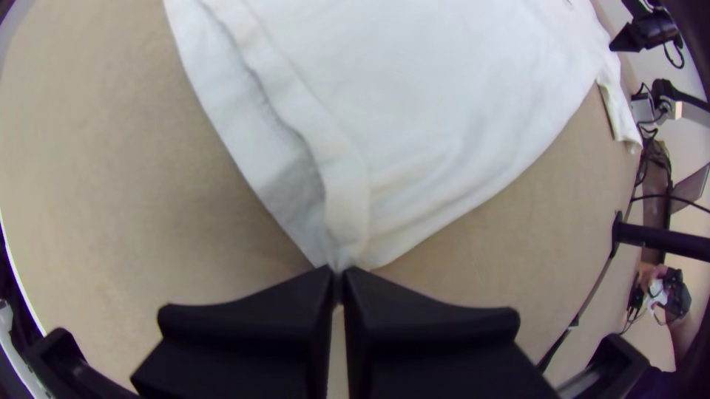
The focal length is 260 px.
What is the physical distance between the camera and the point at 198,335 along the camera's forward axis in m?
0.037

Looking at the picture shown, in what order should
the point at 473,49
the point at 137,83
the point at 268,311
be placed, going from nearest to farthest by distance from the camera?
the point at 268,311
the point at 137,83
the point at 473,49

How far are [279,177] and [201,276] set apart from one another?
64 millimetres

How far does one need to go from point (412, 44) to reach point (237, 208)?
0.128 meters

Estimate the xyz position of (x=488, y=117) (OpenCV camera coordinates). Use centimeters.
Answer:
(9.1, -5.2, 12.7)

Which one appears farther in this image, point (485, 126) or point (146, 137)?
point (485, 126)

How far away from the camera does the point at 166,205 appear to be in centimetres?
10.7

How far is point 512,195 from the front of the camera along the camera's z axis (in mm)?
138

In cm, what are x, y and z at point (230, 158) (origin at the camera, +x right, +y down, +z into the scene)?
(-5.0, -2.2, 11.1)

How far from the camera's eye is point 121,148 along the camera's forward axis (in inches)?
3.93

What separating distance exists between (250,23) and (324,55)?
4.5 cm

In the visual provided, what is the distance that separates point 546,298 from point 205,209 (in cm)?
26.1

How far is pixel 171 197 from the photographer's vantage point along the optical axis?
10.7 centimetres

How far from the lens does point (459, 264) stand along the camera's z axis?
0.134 metres

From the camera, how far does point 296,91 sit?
0.363ft

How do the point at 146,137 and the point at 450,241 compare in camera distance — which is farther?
the point at 450,241

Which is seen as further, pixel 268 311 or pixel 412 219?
pixel 412 219

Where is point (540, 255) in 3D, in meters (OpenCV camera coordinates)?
(0.156, 0.039, 0.147)

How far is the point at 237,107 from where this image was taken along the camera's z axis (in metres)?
0.108

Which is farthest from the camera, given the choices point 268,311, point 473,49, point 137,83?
point 473,49

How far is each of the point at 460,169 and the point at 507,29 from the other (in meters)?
0.133

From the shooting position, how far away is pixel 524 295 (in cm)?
14.7

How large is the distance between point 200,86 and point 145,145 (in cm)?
4.3
